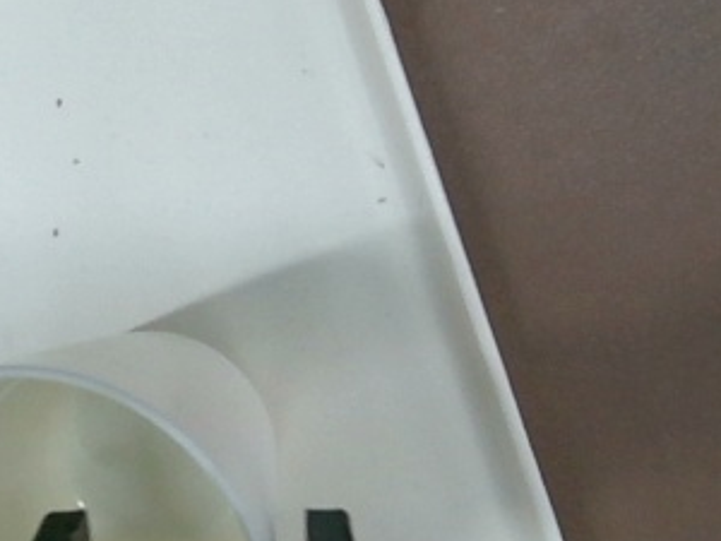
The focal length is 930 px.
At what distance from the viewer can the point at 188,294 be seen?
0.220m

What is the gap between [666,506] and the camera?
0.745ft

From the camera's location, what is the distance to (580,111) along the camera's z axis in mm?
217

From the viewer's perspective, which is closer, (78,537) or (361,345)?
(78,537)

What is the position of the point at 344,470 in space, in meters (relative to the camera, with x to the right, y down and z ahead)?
(-0.004, 0.047, 0.224)

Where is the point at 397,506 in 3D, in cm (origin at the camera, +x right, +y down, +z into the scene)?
(0.8, 5.5, 22.4)

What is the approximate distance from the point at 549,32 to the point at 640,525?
116 mm

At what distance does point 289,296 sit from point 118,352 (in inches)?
2.04

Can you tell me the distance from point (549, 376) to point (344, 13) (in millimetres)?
96

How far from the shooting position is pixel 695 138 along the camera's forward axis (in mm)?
217

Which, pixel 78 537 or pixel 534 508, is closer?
pixel 78 537

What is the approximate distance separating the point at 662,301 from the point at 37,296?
147 millimetres

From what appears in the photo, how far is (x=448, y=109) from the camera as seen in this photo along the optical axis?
0.218 meters

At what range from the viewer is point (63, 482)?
0.221 metres

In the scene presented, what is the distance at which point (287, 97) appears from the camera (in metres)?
0.213

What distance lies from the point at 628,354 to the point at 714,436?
0.027 metres

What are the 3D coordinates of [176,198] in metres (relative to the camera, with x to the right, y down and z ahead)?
(-0.044, -0.017, 0.217)

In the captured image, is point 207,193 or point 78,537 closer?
point 78,537

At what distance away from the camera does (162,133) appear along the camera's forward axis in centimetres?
21.5

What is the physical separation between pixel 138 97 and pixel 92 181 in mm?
23

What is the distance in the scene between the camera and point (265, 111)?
21.4 cm
